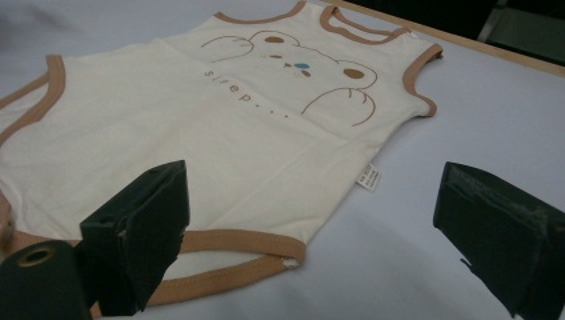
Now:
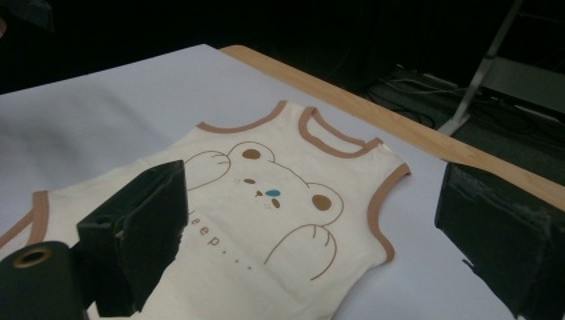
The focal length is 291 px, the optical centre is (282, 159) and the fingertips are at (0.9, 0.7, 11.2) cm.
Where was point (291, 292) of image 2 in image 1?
[333, 133]
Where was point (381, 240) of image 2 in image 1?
[421, 97]
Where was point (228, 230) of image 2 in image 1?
[259, 89]
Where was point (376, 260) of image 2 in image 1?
[419, 109]
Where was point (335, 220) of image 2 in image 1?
[370, 86]
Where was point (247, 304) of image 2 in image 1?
[288, 141]
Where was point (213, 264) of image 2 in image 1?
[248, 114]
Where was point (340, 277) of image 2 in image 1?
[383, 123]
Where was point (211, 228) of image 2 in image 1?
[241, 87]
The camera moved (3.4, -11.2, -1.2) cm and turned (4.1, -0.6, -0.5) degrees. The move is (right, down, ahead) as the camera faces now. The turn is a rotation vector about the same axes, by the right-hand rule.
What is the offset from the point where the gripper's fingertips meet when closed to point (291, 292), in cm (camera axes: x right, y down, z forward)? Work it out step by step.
Match in image 1: (333, 133)
Lens distortion: small
Corrected for the turn = (333, 133) rotated by (-4.1, 0.6, 0.5) degrees = (336, 154)
Disparity in y = 154 - 292 = -138 px
Pixels from centre = 154 - 159 = -5 px
Depth = (focal length * move down - pixels from centre * move ahead) / disparity = (291 * (-11.2) - (-5) * (-1.2)) / (-138) = (-3259.2 - 6) / (-138) = -3265.2 / (-138) = 23.7 cm
Right of the camera = (x - centre x) * depth / focal length = (291 - 282) * 23.7 / 291 = 0.7 cm
Down from the camera = (y - centre y) * depth / focal length = (292 - 159) * 23.7 / 291 = 10.8 cm
Offset = (right, down, depth) - fingertips = (0.7, 10.8, 23.7) - (0.9, 0.7, 11.2) = (-0.2, 10.1, 12.5) cm
Is that point where the fingertips would close? no
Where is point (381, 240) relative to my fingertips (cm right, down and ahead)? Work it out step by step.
Match in image 1: (421, 97)
Lens distortion: small
Corrected for the turn = (421, 97) rotated by (-4.1, 0.6, 0.5) degrees = (423, 119)
Disparity in y = 119 - 240 = -121 px
Pixels from centre = 119 - 159 = -40 px
Depth = (focal length * move down - pixels from centre * move ahead) / disparity = (291 * (-11.2) - (-40) * (-1.2)) / (-121) = (-3259.2 - 48) / (-121) = -3307.2 / (-121) = 27.3 cm
Right of the camera ≈ 9.5 cm
Down from the camera ≈ 7.7 cm
Offset = (right, down, depth) - fingertips = (9.5, 7.7, 27.3) - (0.9, 0.7, 11.2) = (8.6, 7.0, 16.1) cm
Is that point where the fingertips would close? no
